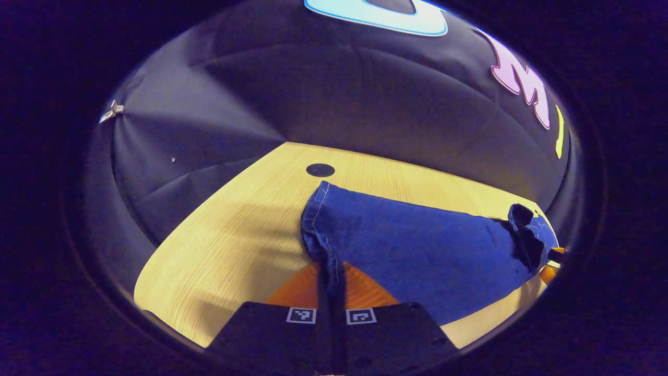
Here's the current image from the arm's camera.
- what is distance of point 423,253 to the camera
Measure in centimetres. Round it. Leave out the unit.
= 16
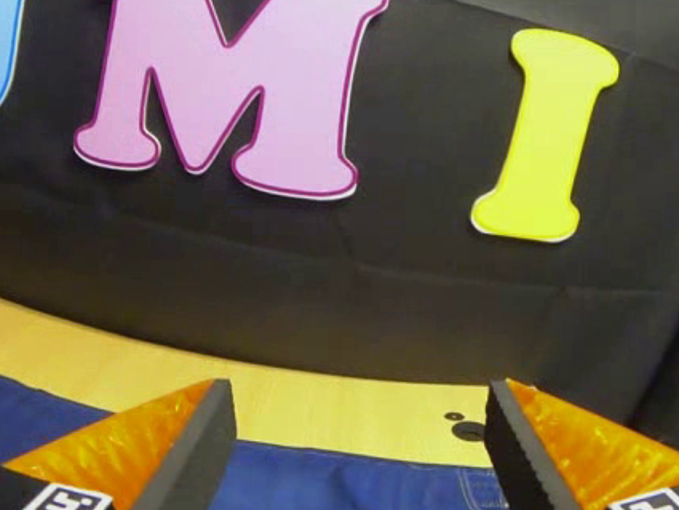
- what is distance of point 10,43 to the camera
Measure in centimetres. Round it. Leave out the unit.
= 46
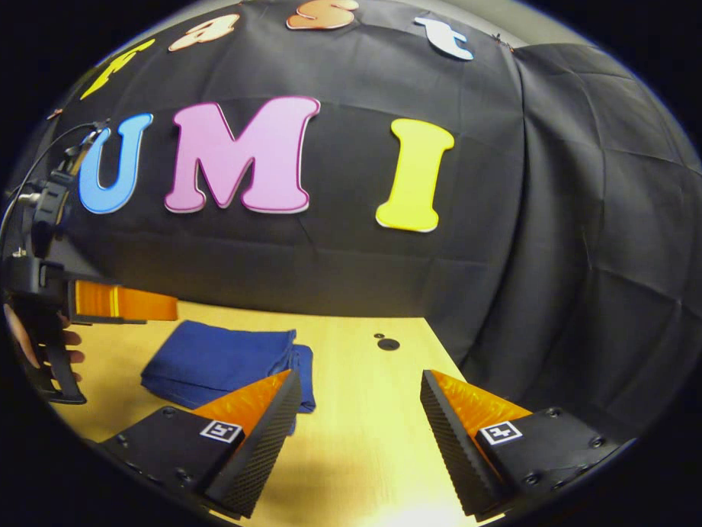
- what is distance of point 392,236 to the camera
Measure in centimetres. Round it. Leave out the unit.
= 57
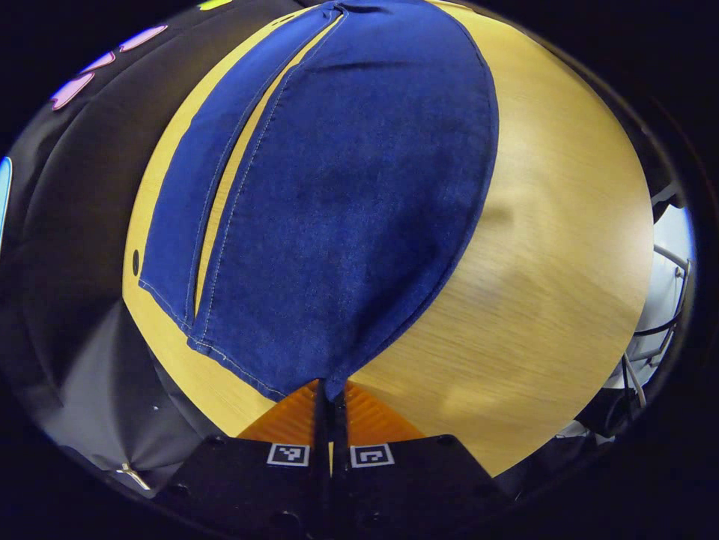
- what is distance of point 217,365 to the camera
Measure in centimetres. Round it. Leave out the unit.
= 17
